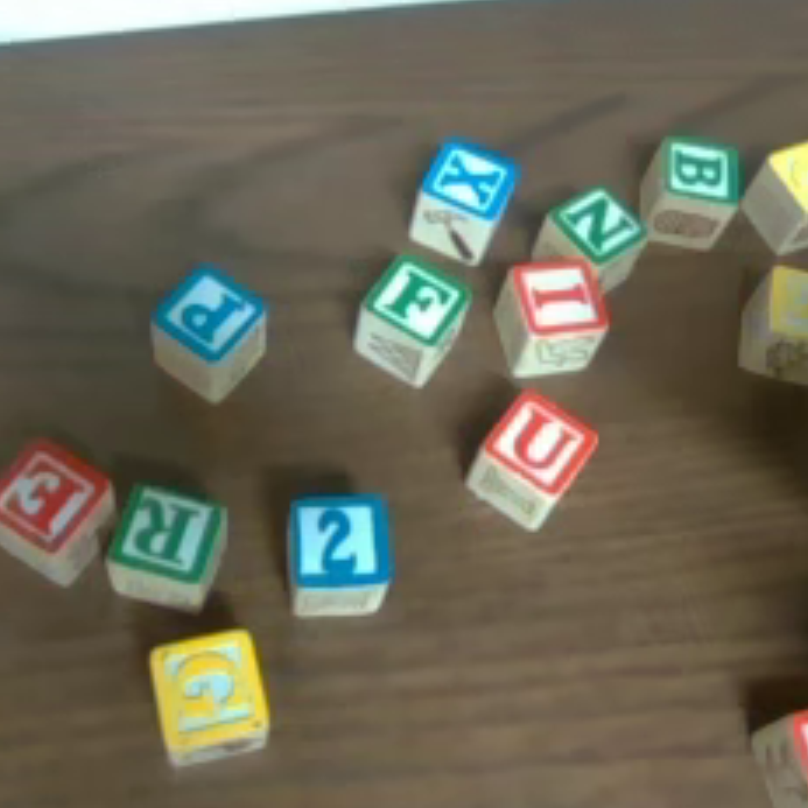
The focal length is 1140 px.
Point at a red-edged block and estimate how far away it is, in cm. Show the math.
Location: (47, 508)
Edges: (3, 473), (98, 545)
Apparent span = sqrt((98 - 3)**2 + (545 - 473)**2) = 119 px
True span ~ 3.7 cm
Depth = focal length * true span / apparent span = 1140 * 3.7 / 119 = 35.4 cm
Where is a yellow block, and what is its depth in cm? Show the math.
Location: (211, 694)
Edges: (196, 637), (220, 743)
Apparent span = sqrt((220 - 196)**2 + (743 - 637)**2) = 109 px
True span ~ 3.1 cm
Depth = focal length * true span / apparent span = 1140 * 3.1 / 109 = 32.4 cm
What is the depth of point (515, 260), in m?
0.45
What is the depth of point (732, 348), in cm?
44.1
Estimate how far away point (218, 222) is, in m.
0.45
